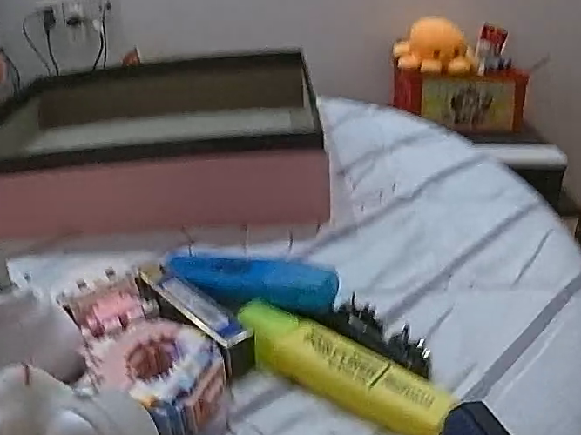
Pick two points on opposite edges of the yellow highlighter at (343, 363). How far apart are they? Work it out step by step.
Actual size ≈ 2.5 cm
Endpoints: (327, 397), (355, 342)
Size in the image = √((355 − 327)² + (397 − 342)²) = 62 px
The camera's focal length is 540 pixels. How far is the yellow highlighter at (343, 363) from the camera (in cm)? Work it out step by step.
Distance = focal length × actual size / size in the image = 540 × 2.5 / 62 = 21.8 cm
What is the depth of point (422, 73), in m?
1.15
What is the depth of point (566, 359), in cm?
20.1
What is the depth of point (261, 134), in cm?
30.6
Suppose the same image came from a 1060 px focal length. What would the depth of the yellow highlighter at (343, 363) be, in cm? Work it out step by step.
Distance = focal length × actual size / size in the image = 1060 × 2.5 / 62 = 42.7 cm
